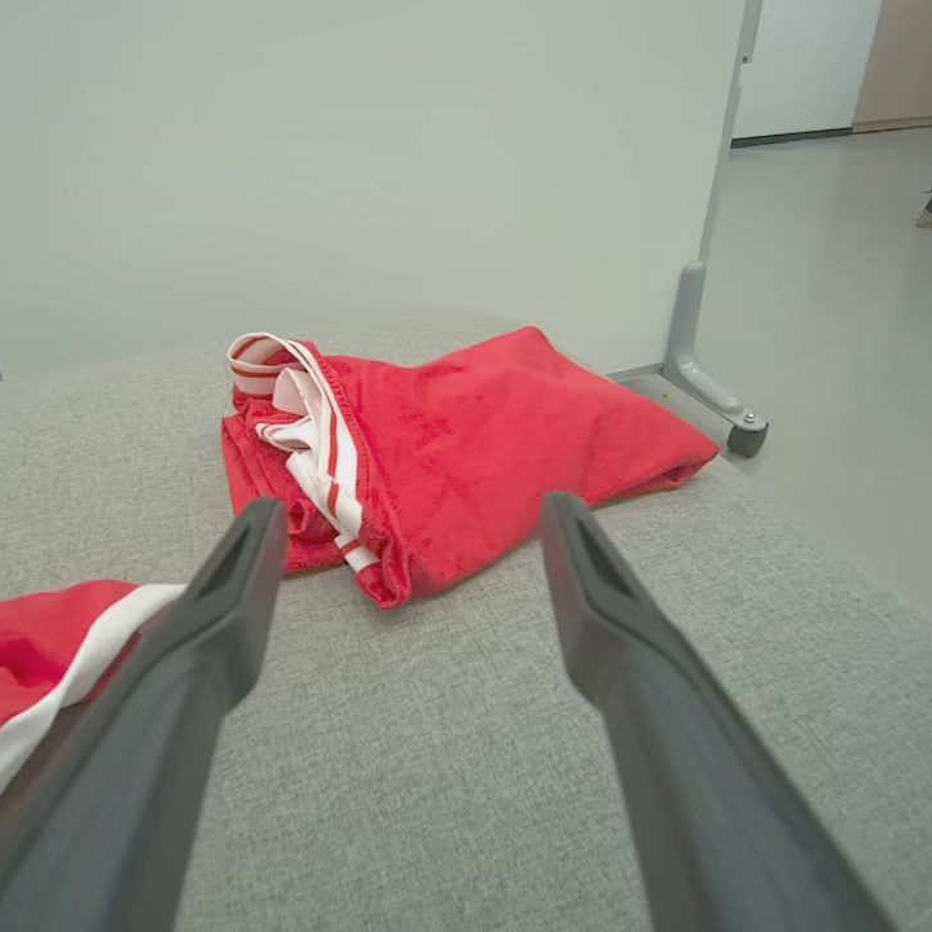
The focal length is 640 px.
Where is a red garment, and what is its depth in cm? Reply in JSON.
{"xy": [410, 457], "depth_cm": 27.9}
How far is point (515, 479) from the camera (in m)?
0.28
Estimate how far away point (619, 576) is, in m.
0.09
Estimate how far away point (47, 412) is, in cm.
39.1
